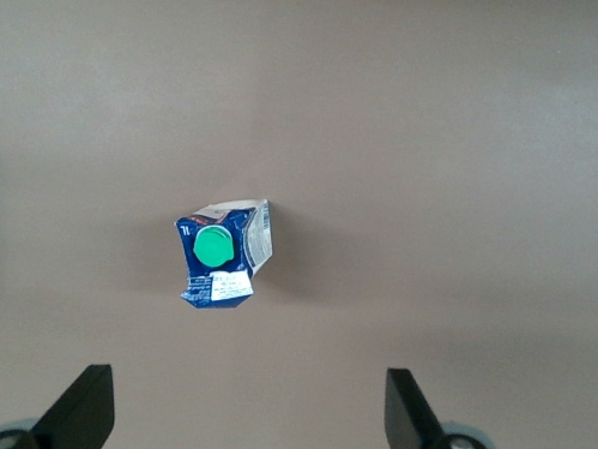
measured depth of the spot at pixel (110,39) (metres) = 0.55
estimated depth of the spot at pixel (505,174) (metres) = 0.56
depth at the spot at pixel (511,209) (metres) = 0.56
